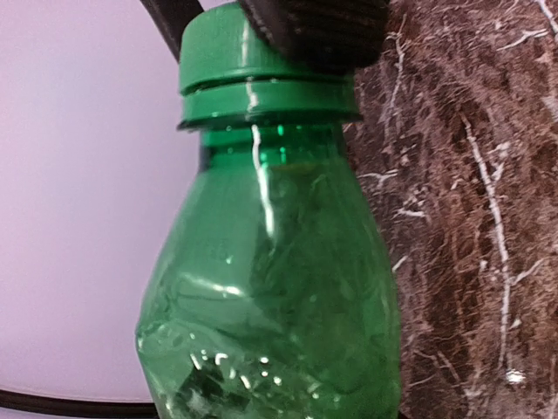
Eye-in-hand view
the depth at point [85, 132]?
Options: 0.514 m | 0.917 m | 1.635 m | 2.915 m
0.514 m
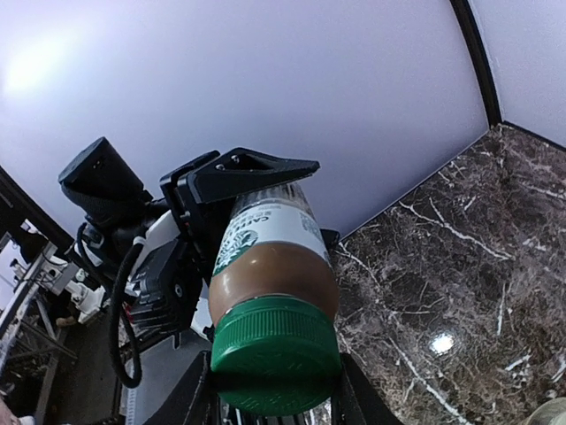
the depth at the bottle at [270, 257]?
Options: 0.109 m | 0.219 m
0.109 m
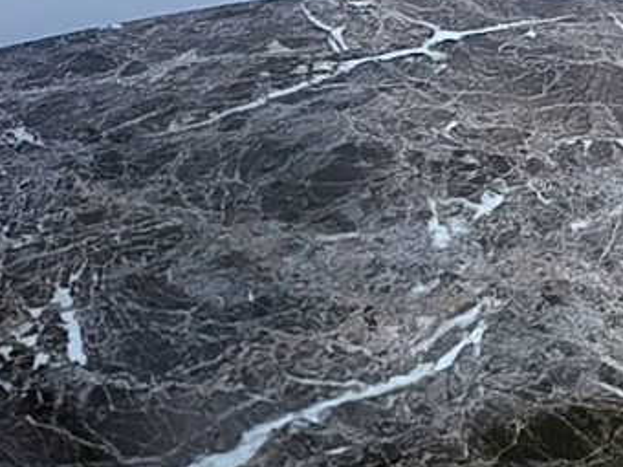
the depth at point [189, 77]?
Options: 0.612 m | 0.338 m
0.338 m
